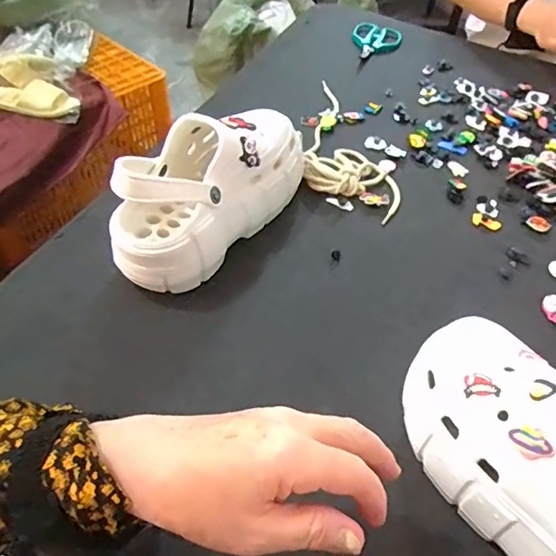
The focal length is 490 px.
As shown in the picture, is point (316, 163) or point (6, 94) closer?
point (316, 163)

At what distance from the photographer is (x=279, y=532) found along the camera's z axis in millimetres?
227

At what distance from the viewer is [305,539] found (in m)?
0.232

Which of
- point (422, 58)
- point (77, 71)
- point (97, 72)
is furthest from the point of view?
point (97, 72)

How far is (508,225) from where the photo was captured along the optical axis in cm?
57.9

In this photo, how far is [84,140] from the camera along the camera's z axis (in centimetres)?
142.5

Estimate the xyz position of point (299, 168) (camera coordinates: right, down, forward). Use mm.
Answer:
(25, -125, 555)

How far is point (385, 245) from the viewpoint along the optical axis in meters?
0.541

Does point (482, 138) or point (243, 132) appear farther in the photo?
point (482, 138)

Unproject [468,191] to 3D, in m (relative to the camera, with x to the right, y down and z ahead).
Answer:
(0.237, -0.108, 0.604)

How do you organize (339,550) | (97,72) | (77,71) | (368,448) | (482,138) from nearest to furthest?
(339,550)
(368,448)
(482,138)
(77,71)
(97,72)

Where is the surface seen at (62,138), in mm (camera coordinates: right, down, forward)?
(-608, -394, 1386)

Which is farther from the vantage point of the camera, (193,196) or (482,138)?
(482,138)

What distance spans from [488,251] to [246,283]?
0.911ft

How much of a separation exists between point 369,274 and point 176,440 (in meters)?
0.322

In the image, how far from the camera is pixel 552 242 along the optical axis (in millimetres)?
562

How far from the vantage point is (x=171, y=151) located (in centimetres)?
47.9

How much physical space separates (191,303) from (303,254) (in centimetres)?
12.7

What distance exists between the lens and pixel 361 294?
0.500 m

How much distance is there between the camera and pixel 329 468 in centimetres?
23.2

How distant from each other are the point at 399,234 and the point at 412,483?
0.916 ft

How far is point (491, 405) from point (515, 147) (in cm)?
48.0

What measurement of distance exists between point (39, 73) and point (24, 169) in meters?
0.262
